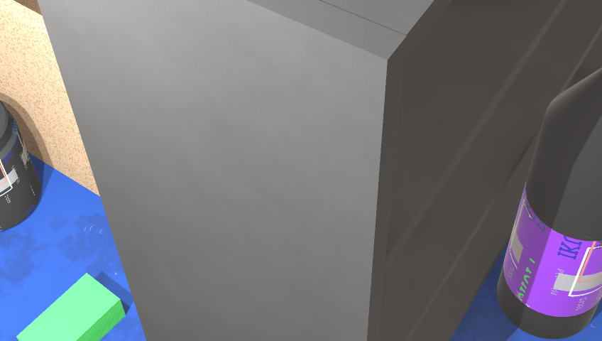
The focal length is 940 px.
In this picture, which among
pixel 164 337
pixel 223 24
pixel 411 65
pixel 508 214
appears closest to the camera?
pixel 223 24

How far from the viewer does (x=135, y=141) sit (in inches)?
20.17

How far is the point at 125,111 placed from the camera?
1.622ft

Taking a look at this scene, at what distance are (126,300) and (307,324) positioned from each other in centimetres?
34.3

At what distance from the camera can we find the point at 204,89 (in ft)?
1.43

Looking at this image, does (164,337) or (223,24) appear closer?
(223,24)

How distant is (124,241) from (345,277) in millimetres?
196

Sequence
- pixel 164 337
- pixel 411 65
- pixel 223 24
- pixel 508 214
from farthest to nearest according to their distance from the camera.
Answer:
pixel 508 214 → pixel 164 337 → pixel 411 65 → pixel 223 24

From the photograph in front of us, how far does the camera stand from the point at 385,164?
16.04 inches

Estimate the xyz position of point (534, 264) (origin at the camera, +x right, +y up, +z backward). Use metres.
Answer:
(0.188, -0.075, -0.751)

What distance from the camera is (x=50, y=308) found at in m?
0.82

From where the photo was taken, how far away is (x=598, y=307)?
840 mm

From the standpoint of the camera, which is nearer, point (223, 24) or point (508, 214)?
point (223, 24)

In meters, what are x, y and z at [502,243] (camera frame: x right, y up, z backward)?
(0.186, -0.067, -0.866)

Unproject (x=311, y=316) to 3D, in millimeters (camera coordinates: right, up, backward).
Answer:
(6, -85, -544)

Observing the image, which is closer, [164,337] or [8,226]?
[164,337]

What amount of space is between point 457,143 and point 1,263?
521 mm

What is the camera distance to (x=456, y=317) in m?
0.82

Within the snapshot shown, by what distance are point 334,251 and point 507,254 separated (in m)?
0.36

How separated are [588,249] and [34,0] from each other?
0.71 m

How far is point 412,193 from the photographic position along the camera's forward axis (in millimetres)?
509

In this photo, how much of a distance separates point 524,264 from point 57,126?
438 millimetres

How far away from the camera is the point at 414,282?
0.66 meters
